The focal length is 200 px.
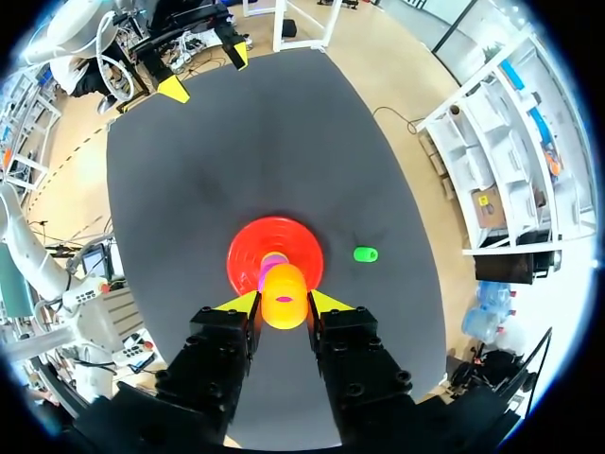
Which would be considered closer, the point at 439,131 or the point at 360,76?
the point at 439,131

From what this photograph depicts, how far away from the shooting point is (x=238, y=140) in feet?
1.229

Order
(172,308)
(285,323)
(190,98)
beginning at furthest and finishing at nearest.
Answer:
1. (190,98)
2. (172,308)
3. (285,323)

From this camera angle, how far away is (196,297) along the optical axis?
33.3cm

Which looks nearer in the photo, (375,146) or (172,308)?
(172,308)

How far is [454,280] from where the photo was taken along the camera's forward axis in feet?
3.747

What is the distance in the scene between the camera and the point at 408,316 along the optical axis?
370 millimetres

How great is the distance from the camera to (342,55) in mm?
1327

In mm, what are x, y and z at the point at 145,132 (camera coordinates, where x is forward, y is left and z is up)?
(355, 355, 215)

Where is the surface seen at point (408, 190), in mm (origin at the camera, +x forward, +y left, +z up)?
(401, -271, 70)

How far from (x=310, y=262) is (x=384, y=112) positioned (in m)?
1.474

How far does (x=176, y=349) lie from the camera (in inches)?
12.29

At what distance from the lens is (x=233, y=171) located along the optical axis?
367 mm

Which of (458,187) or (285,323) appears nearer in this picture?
(285,323)

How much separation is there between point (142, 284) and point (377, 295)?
0.497m

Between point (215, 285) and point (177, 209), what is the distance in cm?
16.4

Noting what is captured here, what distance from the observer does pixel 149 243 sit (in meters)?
0.333

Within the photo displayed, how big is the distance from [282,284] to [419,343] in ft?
1.670

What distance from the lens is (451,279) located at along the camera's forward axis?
1.141 m

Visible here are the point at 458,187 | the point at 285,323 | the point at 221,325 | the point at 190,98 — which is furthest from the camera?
the point at 458,187

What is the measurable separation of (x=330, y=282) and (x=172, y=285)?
12.20 inches

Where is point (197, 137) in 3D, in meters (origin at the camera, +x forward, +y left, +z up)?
(0.367, 0.201, 0.178)

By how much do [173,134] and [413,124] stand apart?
1672mm
